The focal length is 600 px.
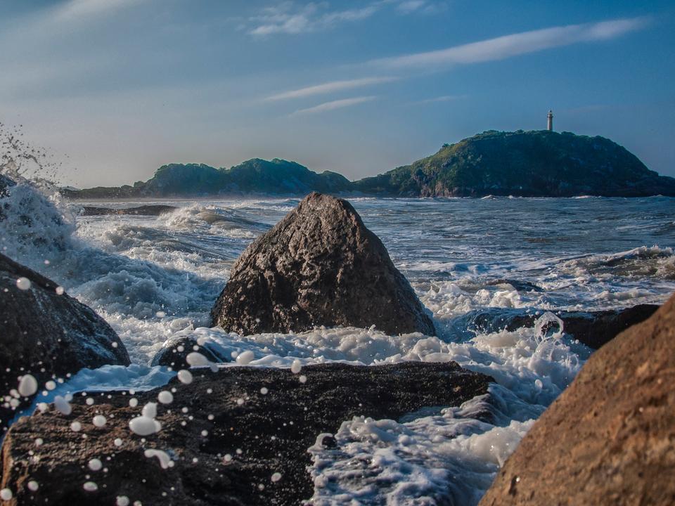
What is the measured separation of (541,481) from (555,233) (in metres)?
15.6

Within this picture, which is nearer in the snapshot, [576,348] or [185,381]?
[185,381]

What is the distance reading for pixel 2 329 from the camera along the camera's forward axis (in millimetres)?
2594

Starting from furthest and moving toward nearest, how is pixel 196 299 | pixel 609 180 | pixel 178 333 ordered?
1. pixel 609 180
2. pixel 196 299
3. pixel 178 333

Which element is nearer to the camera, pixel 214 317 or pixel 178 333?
pixel 178 333

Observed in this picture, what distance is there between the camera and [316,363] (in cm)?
310

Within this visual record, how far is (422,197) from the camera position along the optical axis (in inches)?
3047

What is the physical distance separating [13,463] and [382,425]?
135 cm

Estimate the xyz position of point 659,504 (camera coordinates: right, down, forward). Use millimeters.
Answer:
(535, 420, 1030)

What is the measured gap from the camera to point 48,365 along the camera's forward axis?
269cm

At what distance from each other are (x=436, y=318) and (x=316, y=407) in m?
3.38

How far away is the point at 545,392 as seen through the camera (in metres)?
3.21

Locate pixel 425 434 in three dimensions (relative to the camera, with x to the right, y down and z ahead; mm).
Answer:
(348, 723, 2394)

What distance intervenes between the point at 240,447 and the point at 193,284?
548 cm

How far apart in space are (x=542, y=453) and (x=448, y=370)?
181cm

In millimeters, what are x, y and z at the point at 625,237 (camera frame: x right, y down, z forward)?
(6788, -374, 14563)

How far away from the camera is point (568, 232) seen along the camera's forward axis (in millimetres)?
16096

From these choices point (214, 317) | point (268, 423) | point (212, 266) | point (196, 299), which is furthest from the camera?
point (212, 266)

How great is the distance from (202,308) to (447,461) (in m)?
4.45

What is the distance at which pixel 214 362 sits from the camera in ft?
10.1

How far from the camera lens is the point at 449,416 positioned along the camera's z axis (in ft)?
8.54

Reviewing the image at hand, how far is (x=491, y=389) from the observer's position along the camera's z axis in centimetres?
294

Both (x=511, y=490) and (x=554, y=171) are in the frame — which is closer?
(x=511, y=490)
